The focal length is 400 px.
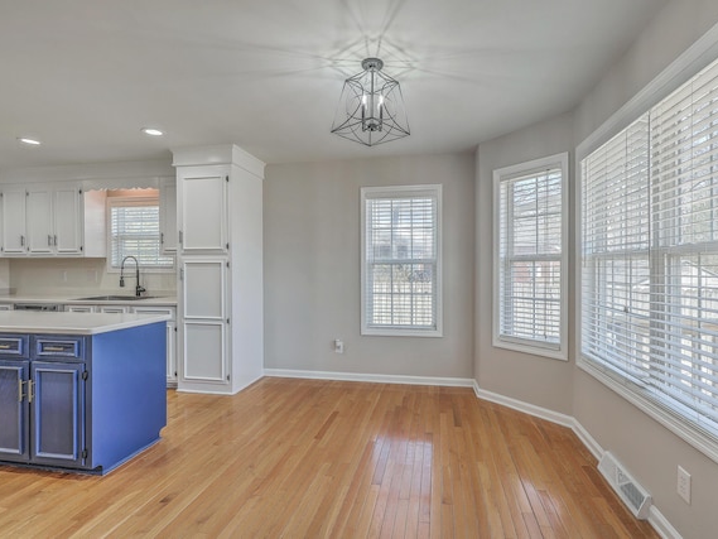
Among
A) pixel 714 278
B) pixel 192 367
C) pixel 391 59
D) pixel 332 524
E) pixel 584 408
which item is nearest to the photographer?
pixel 714 278

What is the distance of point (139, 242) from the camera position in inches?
196

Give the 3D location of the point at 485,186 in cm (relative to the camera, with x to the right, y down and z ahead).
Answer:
(125, -82, 387)

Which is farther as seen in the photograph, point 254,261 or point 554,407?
point 254,261

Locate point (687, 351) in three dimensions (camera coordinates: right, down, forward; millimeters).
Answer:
(1469, 368, 1729)

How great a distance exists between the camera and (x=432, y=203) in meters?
4.33

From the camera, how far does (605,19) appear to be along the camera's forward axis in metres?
1.96

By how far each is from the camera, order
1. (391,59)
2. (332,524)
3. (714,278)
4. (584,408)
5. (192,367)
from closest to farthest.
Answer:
(714,278), (332,524), (391,59), (584,408), (192,367)

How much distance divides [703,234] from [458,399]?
2.69 m

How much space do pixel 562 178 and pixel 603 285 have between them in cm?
100

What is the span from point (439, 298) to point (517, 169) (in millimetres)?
1546

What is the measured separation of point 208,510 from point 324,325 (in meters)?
2.59

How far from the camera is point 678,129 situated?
1.82m

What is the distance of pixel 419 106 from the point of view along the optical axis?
3.06 metres

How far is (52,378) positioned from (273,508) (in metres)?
1.58

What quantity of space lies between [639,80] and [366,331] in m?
3.27

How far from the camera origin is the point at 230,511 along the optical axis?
2.12 m

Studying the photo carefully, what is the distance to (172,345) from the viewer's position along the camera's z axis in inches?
169

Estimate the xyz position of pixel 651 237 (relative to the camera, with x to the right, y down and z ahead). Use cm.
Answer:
(155, -17, 205)

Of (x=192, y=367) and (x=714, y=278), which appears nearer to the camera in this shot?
(x=714, y=278)

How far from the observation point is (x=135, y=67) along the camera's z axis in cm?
247

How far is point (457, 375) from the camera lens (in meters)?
4.31

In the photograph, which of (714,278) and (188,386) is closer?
(714,278)
